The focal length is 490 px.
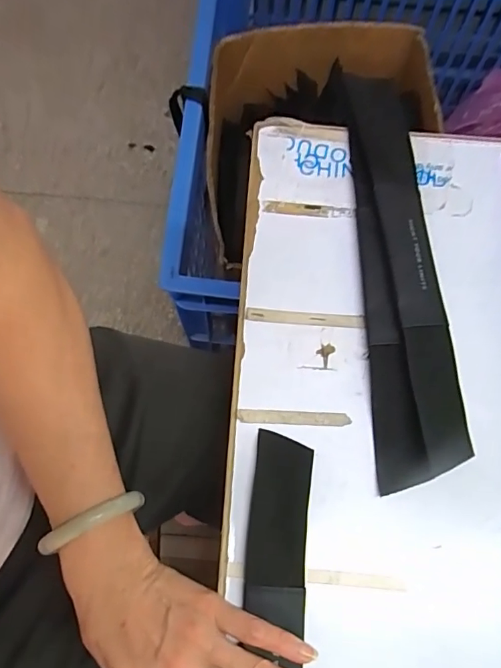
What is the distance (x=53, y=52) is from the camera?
1.594 meters

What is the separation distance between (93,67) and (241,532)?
1531 mm

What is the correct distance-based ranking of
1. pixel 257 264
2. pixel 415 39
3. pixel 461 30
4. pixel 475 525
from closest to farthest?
pixel 475 525 < pixel 257 264 < pixel 415 39 < pixel 461 30

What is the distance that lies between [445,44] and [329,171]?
2.620 ft

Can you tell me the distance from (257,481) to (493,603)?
17.1 cm

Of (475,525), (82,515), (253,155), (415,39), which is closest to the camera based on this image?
(82,515)

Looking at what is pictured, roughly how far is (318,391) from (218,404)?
10.8 cm

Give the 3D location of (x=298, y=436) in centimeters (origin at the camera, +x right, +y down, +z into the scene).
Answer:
(3.3, 7.4, 32.3)

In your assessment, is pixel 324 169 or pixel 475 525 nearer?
pixel 475 525

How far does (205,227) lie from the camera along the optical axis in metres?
0.879

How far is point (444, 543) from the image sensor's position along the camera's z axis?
0.298 meters

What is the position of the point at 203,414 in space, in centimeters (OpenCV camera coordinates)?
(-4.0, 7.5, 41.2)

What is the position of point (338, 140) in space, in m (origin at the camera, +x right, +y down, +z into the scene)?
(0.067, -0.138, 0.415)

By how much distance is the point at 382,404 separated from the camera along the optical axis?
33.3cm

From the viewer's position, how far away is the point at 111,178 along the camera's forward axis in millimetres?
1350

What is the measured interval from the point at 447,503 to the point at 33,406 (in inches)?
10.55

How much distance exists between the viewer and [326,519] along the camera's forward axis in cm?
30.2

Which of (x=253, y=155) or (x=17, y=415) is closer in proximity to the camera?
(x=17, y=415)

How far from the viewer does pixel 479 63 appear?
105.6 cm

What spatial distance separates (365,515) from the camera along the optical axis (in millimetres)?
304

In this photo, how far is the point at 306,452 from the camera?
31.7 centimetres

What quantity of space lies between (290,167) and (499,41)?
2.726 ft

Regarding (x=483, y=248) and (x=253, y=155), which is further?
(x=253, y=155)
